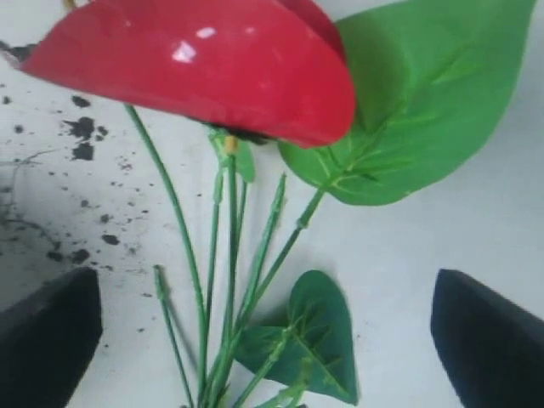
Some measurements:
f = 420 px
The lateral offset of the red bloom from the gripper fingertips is 1.6 centimeters left.
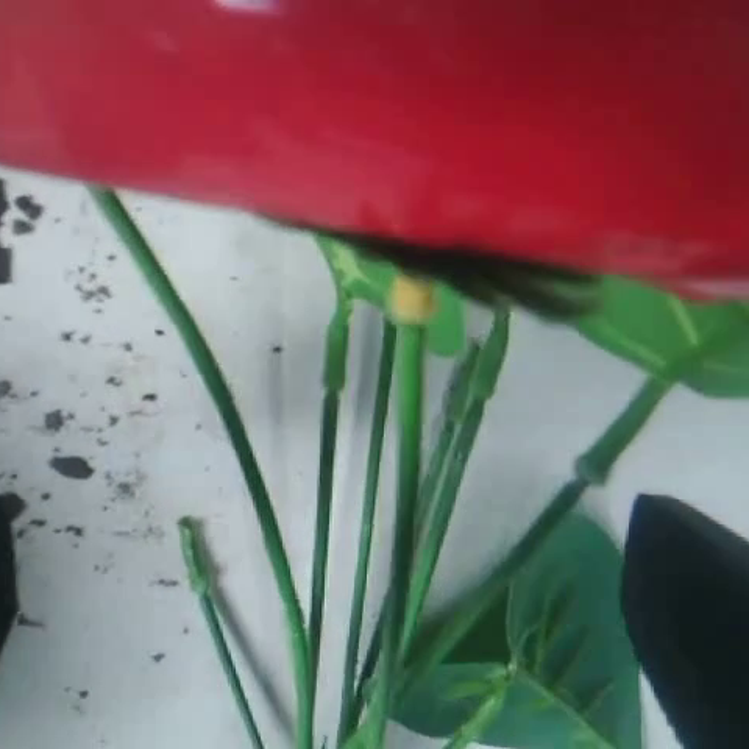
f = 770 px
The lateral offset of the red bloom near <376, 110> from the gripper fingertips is 0.3 centimeters right.
